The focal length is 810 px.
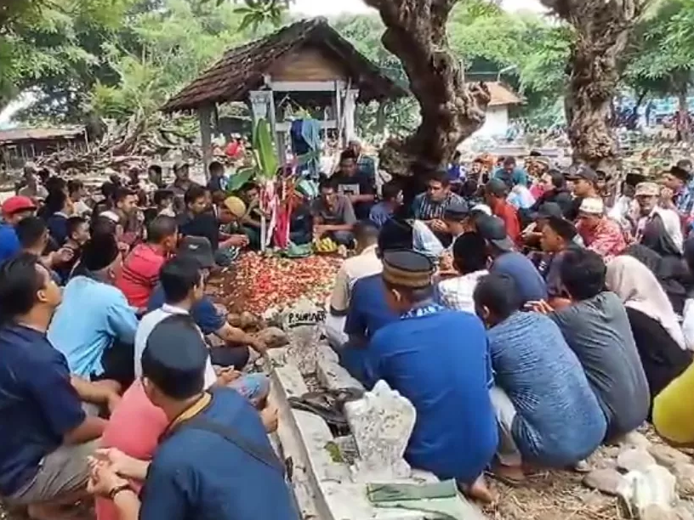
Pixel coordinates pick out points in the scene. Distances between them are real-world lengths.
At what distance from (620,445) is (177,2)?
3.82m

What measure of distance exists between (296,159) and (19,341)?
7393mm

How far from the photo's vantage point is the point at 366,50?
12422 mm

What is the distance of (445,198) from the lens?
852 cm

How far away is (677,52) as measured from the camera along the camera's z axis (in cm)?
2096

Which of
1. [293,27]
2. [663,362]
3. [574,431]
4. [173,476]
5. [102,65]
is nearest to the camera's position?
[173,476]

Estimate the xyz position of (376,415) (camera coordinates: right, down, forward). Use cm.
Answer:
(12, 63, 328)

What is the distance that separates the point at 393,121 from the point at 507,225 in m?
7.44

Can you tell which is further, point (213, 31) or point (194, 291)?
point (213, 31)

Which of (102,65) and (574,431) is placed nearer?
(574,431)

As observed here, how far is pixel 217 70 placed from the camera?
1261 centimetres

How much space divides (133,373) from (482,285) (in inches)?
79.2

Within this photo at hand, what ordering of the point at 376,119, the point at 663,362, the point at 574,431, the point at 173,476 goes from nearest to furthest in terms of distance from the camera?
the point at 173,476 → the point at 574,431 → the point at 663,362 → the point at 376,119

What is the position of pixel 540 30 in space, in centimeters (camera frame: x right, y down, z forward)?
(147, -175, 621)

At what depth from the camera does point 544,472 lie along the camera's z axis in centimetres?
425

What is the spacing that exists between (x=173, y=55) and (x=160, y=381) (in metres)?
13.7

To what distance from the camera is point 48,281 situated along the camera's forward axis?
373 cm

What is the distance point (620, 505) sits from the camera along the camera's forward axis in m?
3.96

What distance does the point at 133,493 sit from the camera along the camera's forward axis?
9.23 ft

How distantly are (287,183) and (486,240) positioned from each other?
152 inches

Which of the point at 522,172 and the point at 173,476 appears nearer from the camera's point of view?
the point at 173,476

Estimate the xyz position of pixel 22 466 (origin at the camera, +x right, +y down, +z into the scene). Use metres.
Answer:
(-1.48, 0.94, 3.67)

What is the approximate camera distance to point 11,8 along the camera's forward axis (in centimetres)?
611
